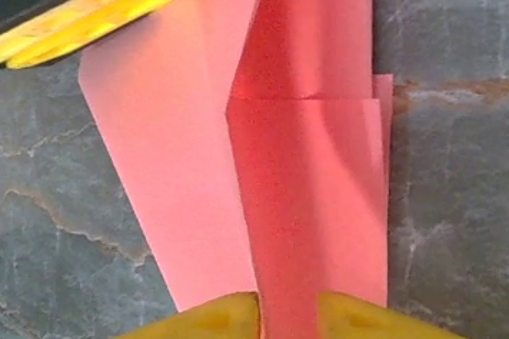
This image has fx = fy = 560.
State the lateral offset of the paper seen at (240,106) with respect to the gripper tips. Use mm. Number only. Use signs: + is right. -11
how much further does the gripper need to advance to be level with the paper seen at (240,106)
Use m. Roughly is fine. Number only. 0.04
